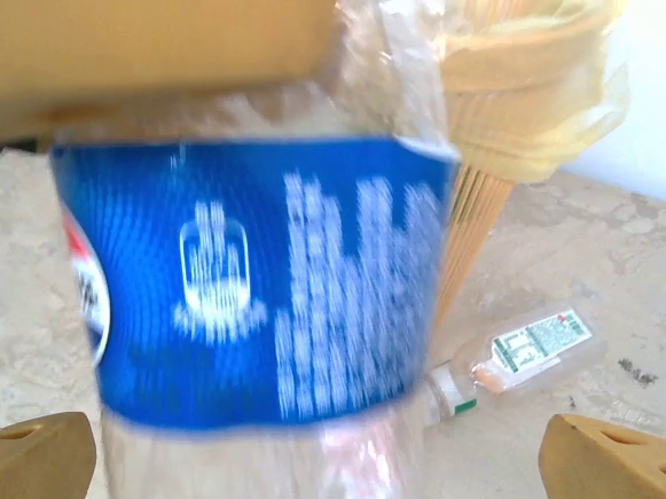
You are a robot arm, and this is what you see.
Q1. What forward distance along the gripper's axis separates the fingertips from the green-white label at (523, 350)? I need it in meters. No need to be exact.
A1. Approximately 0.22 meters.

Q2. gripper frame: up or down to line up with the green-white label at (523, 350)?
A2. Down.

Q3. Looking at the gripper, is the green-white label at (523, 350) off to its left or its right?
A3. Right.

